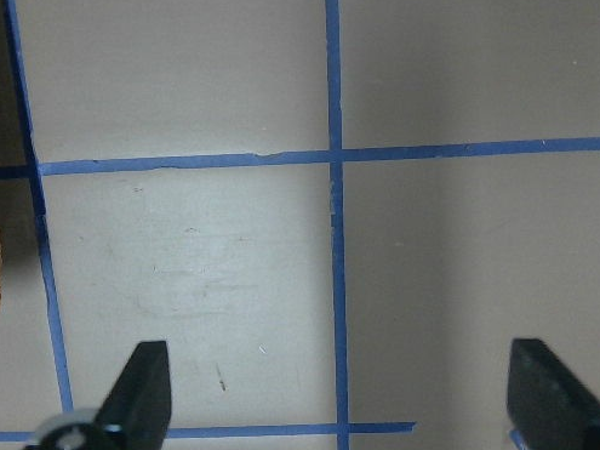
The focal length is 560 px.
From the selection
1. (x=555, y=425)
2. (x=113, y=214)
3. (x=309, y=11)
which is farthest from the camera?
(x=113, y=214)

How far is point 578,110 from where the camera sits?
16.92 inches

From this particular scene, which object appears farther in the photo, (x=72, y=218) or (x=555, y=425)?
(x=72, y=218)

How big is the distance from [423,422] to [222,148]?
280 millimetres

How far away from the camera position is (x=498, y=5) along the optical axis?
0.417m

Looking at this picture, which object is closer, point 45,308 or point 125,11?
point 125,11

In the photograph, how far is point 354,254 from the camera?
449 millimetres

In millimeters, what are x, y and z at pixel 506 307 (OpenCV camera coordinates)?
(166, 66, 455)

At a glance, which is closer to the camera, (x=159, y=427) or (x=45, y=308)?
(x=159, y=427)

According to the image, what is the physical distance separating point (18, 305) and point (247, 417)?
0.211 m

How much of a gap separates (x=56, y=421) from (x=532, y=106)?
46.5cm

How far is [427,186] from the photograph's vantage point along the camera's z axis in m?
0.439

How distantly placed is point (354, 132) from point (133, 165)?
17.5cm

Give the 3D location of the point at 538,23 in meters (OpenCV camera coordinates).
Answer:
(0.179, -0.151, 0.419)

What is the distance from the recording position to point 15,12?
420 mm

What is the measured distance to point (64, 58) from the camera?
16.74 inches

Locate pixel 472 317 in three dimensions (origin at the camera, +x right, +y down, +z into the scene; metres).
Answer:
(0.139, 0.074, 0.456)

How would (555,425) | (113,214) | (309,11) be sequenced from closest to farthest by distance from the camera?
1. (555,425)
2. (309,11)
3. (113,214)

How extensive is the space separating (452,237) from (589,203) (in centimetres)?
10.9

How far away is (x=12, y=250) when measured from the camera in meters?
0.451

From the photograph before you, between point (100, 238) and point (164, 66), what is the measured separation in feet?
0.478

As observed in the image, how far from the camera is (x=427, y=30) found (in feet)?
1.378

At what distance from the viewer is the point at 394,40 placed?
0.421m
